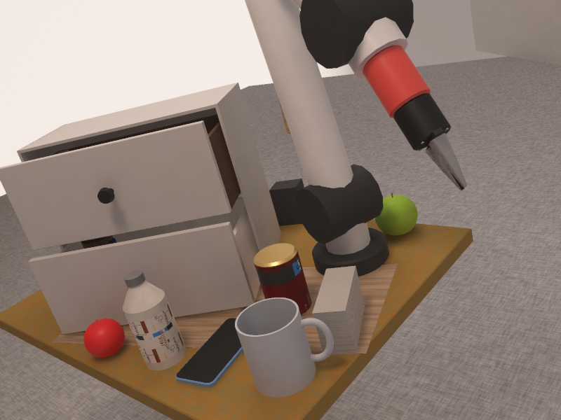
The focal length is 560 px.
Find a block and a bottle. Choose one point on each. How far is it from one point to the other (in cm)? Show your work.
Block: pixel (340, 309), depth ≈ 77.8 cm
Bottle: pixel (152, 323), depth ≈ 85.2 cm
Gap across the image ≈ 28.1 cm
Depth gap = 85.2 − 77.8 = 7.4 cm
Total distance = √(gap across the image² + depth gap²) = √(28.1² + 7.4²) = 29.1 cm
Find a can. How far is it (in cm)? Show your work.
Pixel: (282, 274)
Edge pixels: (262, 287), (303, 275)
Apparent size = √((303 − 262)² + (287 − 275)²) = 43 px
True size ≈ 7.0 cm
Depth = focal length × true size ÷ apparent size = 560 × 7.0 ÷ 43 = 91.2 cm
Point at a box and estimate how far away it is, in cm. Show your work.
Pixel: (286, 201)
Edge pixels: (285, 181), (291, 224)
Apparent size = √((291 − 285)² + (224 − 181)²) = 43 px
True size ≈ 9.9 cm
Depth = focal length × true size ÷ apparent size = 560 × 9.9 ÷ 43 = 128.9 cm
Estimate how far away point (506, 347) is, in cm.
160.3
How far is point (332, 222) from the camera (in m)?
0.942
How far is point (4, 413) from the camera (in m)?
1.938
